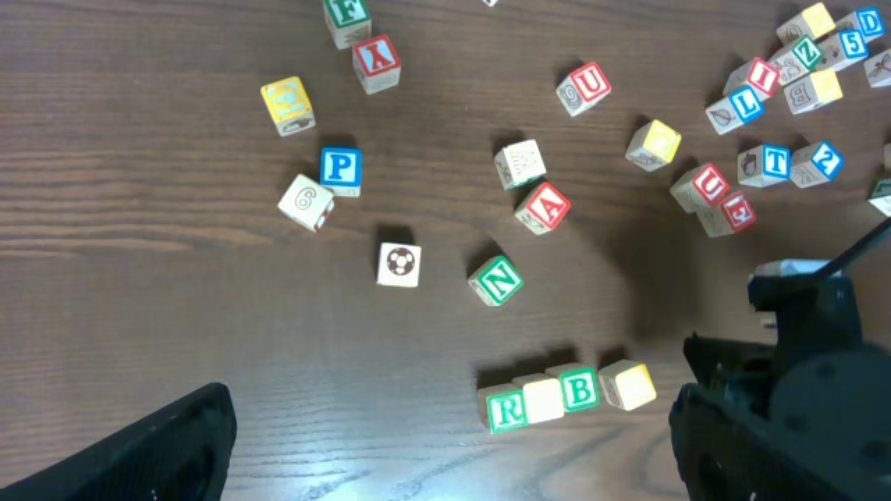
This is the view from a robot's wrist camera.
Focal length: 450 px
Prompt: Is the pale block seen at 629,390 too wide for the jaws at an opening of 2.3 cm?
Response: Yep.

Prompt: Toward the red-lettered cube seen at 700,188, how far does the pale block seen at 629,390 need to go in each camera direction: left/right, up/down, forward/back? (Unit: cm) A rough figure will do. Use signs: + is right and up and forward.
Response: [+8, +17, +4]

